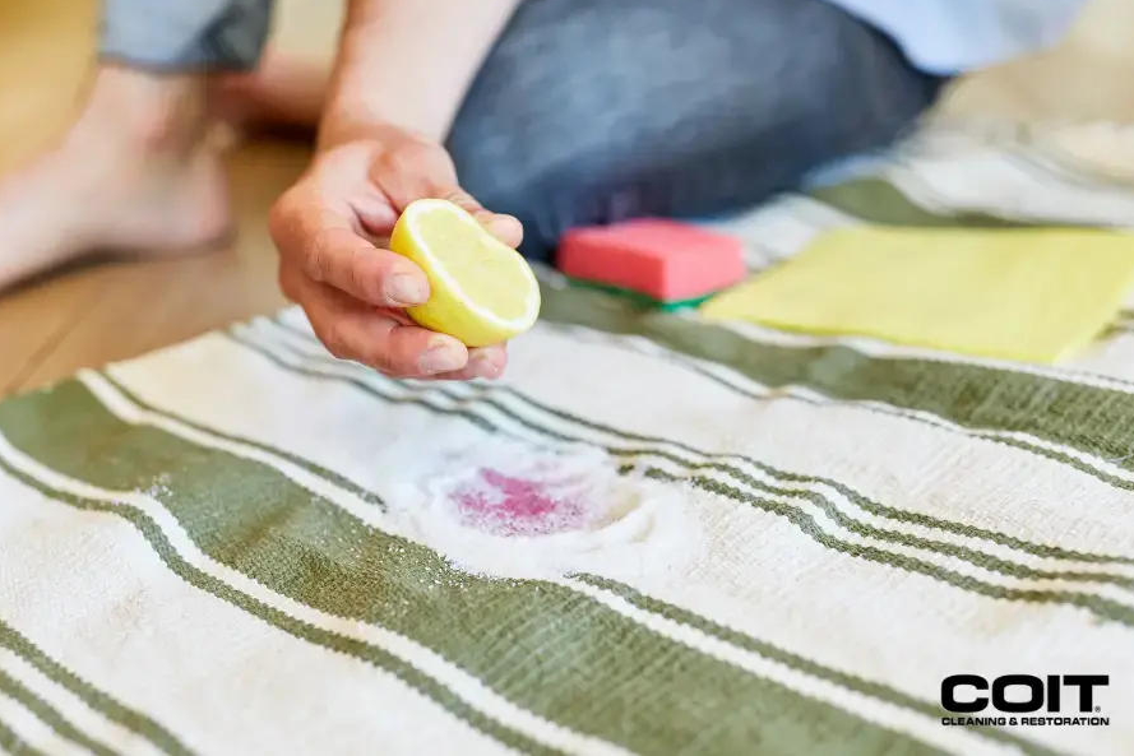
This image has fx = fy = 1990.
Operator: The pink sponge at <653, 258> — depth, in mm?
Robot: 956
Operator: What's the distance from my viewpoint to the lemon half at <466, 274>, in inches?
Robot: 29.9
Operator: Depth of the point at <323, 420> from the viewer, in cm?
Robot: 84.7
